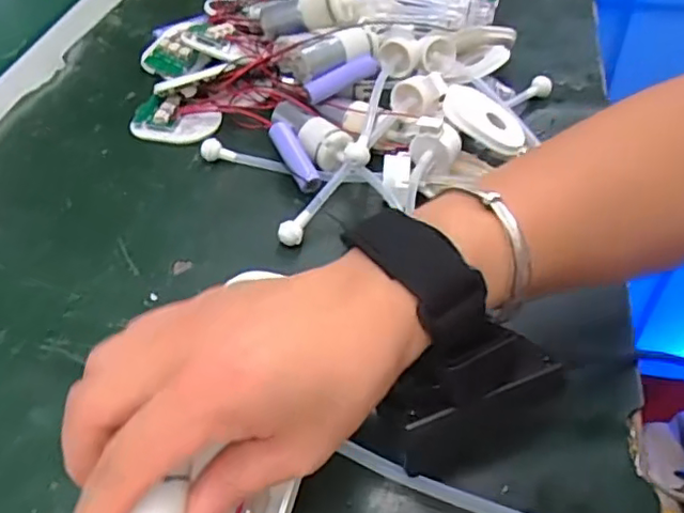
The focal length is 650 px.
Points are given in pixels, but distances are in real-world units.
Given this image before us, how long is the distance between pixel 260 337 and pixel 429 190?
217 mm

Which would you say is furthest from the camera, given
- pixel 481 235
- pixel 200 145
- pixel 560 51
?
pixel 560 51

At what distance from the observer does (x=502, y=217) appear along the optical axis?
9.60 inches

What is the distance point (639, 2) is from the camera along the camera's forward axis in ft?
2.520

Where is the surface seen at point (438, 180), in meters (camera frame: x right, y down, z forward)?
(0.059, -0.046, 0.393)

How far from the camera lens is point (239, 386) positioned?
0.194 metres

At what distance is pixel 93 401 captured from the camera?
20.5 cm

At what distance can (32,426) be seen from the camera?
0.291 m

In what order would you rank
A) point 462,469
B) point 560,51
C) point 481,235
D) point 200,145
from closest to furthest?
1. point 481,235
2. point 462,469
3. point 200,145
4. point 560,51

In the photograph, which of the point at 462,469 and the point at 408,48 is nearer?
the point at 462,469

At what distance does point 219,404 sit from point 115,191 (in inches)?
9.65

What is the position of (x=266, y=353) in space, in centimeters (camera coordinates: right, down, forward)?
(-2.3, 3.0, 19.8)

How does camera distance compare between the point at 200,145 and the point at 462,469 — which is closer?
the point at 462,469

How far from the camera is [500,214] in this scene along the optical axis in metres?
0.244

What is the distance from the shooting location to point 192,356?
200 mm

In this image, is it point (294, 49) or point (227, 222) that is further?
point (294, 49)

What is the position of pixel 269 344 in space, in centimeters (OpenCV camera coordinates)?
(-2.2, 2.7, 20.0)

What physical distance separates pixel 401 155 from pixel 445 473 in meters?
0.198

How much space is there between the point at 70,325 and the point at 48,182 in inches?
4.97

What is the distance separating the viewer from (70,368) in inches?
12.05

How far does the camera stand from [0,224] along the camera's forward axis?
37.6 cm

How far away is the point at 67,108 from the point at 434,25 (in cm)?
26.4

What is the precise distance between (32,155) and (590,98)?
39.2 cm
